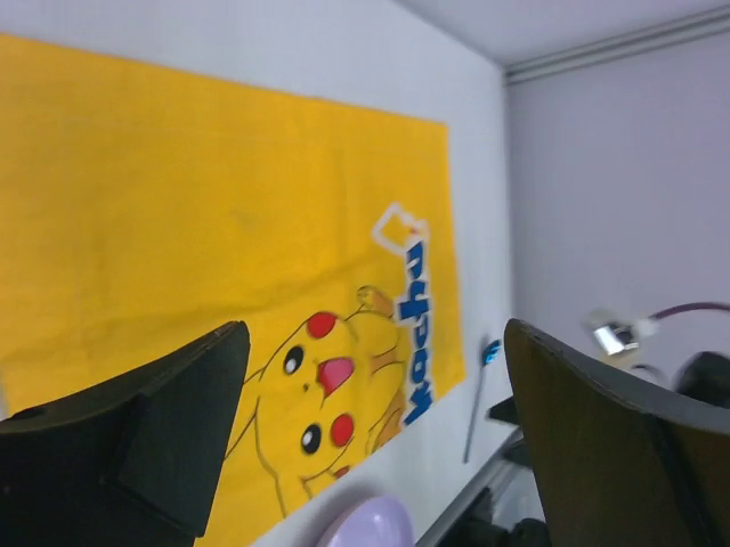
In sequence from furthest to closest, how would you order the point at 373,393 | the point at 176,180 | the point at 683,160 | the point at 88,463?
the point at 683,160, the point at 373,393, the point at 176,180, the point at 88,463

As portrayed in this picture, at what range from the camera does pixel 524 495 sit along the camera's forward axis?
3.138 feet

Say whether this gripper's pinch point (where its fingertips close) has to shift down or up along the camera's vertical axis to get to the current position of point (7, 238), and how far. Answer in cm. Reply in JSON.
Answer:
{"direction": "up", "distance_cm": 3.8}

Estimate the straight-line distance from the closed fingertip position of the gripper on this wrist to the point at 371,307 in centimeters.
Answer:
35.6

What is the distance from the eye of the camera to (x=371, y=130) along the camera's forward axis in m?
0.496

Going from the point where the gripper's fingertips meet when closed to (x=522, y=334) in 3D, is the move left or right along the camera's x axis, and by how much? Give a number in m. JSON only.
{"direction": "right", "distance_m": 0.043}

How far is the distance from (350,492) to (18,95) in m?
0.450

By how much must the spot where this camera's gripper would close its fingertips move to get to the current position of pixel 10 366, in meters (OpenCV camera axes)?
(-0.197, 0.031, 0.090)

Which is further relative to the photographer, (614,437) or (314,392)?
(314,392)

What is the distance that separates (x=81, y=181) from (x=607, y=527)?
0.303 meters

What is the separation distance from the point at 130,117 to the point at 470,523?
28.09 inches

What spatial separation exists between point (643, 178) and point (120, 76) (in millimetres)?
779

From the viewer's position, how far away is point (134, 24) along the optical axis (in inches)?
11.33

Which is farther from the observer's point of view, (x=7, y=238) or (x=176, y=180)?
(x=176, y=180)

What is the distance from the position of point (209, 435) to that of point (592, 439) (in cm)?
9.1

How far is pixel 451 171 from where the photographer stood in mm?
658

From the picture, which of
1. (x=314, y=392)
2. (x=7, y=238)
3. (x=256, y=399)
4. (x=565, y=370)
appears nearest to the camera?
(x=565, y=370)

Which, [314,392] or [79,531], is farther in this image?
[314,392]

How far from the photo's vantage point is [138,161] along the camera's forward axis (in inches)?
11.50

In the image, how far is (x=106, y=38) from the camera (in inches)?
10.83

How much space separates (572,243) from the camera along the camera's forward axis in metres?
0.828

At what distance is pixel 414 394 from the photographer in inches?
23.13

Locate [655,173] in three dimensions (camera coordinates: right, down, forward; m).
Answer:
(0.476, -0.168, 0.738)

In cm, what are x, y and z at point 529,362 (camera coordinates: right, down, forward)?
(4.4, 2.4, 12.3)

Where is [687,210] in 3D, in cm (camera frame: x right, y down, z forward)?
(51.6, -10.5, 71.8)

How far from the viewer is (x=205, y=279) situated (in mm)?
334

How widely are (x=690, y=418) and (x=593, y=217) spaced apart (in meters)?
0.825
